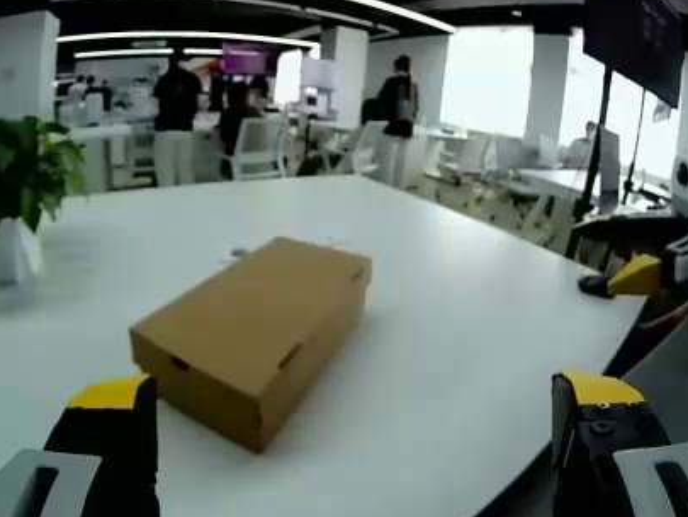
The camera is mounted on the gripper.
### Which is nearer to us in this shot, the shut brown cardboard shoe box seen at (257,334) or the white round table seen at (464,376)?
The shut brown cardboard shoe box is nearer.

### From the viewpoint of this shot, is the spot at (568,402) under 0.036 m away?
no

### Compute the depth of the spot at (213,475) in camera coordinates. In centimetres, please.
I'd say 27.0 cm.

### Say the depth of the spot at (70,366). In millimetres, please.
Depth: 341 mm.

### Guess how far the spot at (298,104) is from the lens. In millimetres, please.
Looks like 3849 mm.

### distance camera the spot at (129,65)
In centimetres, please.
Its depth is about 511.1 cm.

